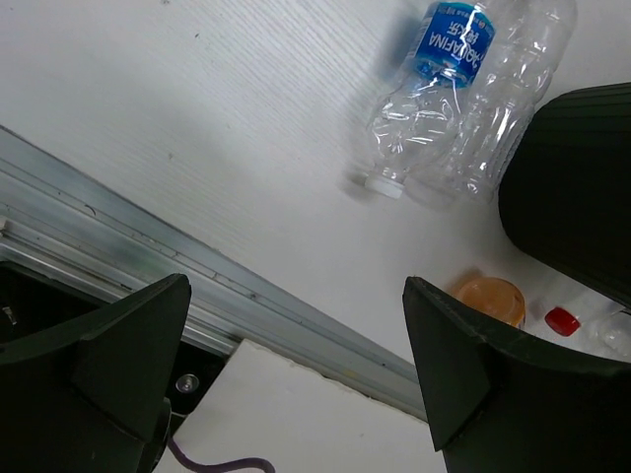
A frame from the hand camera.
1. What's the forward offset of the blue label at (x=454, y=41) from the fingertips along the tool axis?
about 201 mm
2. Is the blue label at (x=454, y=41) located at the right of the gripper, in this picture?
yes
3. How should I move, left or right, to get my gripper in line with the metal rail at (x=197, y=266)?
left
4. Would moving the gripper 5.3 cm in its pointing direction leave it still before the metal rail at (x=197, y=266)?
yes
